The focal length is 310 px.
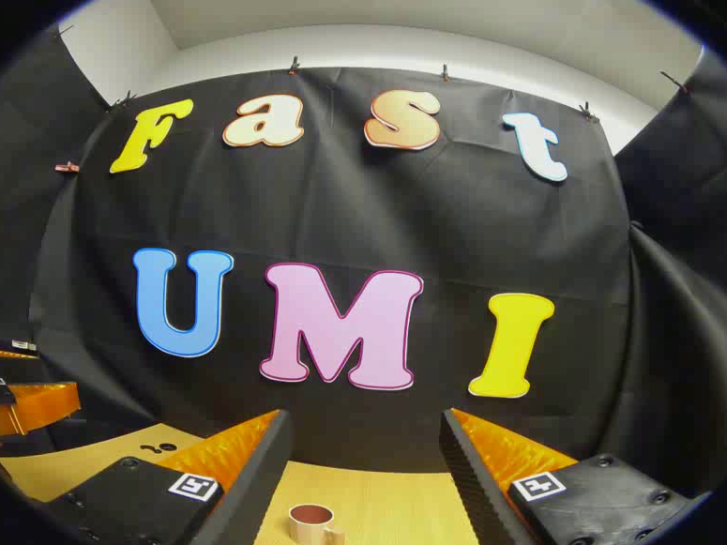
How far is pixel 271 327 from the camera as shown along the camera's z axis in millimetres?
646

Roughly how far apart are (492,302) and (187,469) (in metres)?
0.670

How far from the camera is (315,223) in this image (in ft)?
2.179

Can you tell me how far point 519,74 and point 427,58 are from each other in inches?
13.39

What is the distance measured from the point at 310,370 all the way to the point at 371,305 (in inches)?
8.55

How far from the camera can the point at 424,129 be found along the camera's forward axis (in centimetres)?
69.6

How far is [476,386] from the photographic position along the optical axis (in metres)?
0.622

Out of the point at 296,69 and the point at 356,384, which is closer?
the point at 356,384

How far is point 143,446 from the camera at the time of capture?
21.08 inches

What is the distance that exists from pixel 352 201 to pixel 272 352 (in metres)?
0.429

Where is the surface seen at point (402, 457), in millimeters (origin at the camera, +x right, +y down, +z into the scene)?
(98, 524, 619)

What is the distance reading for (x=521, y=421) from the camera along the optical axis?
60.7 cm

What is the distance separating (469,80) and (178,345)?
118.7cm

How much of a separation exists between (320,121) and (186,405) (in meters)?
0.938

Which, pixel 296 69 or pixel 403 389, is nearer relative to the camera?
pixel 403 389

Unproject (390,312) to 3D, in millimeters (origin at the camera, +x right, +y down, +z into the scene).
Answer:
(59, 99, 643)

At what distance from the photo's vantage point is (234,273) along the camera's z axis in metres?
0.656

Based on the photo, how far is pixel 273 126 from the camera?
2.300ft

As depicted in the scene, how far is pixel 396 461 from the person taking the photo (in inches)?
24.37

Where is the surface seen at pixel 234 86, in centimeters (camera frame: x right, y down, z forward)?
(-40.5, -66.3, 70.9)
